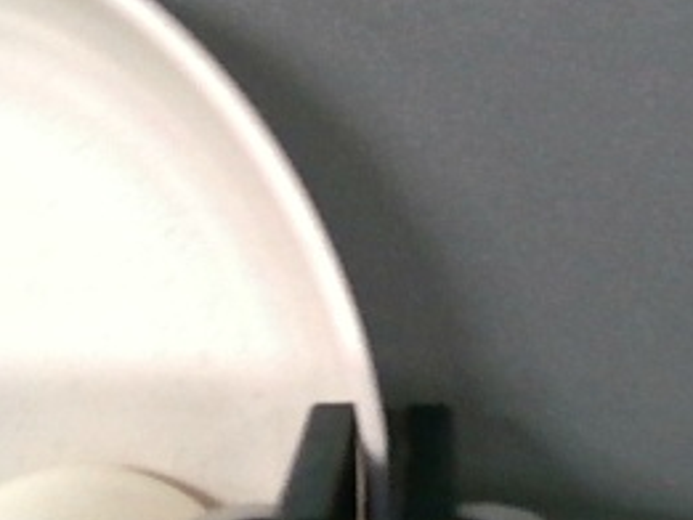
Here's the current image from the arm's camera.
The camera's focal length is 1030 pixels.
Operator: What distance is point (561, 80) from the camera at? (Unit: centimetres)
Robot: Maybe 16.3 cm.
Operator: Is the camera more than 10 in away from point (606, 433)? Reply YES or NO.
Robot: NO
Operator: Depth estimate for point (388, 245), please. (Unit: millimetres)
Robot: Somewhere near 174 mm.
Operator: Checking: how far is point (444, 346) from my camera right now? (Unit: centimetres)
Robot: Its depth is about 17.4 cm.
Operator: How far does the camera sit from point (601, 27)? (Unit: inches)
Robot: 6.3 in.
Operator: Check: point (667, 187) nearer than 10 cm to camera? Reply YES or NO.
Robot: NO
